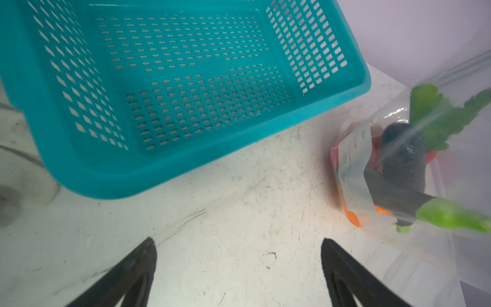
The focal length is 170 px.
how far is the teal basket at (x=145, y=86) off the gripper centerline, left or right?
left by 11.7 centimetres
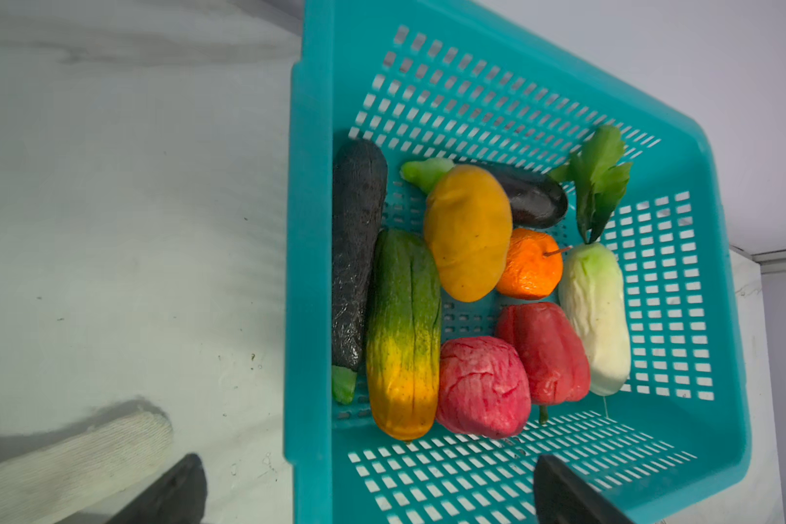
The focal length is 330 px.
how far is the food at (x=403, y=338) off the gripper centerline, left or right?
right by 2.0 centimetres
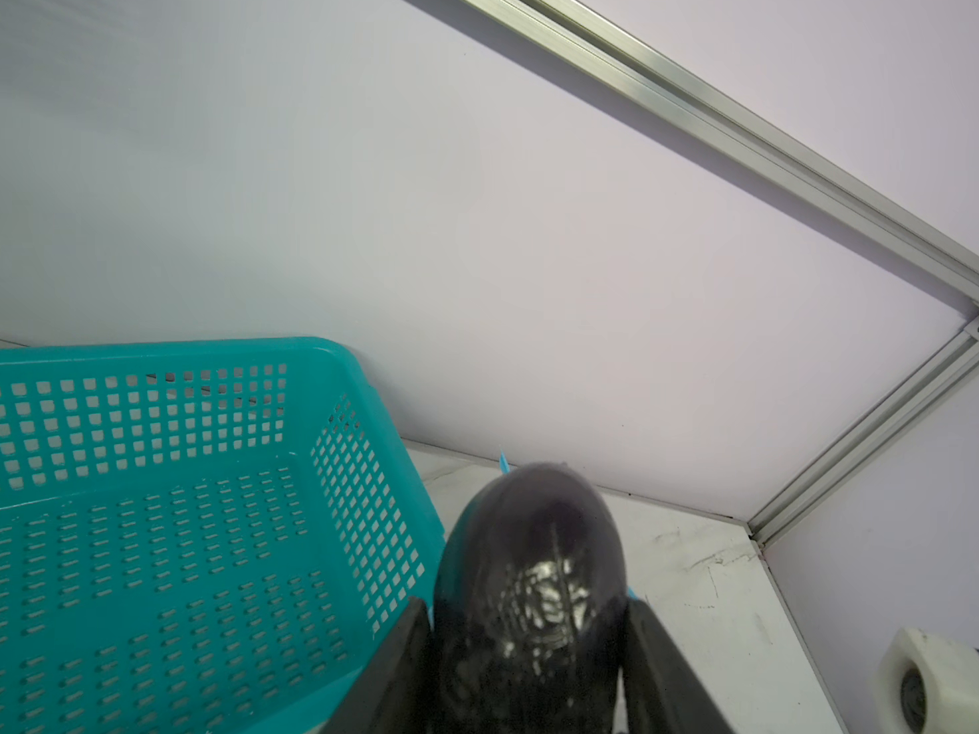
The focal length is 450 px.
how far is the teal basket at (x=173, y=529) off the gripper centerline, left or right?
left by 26.8 centimetres
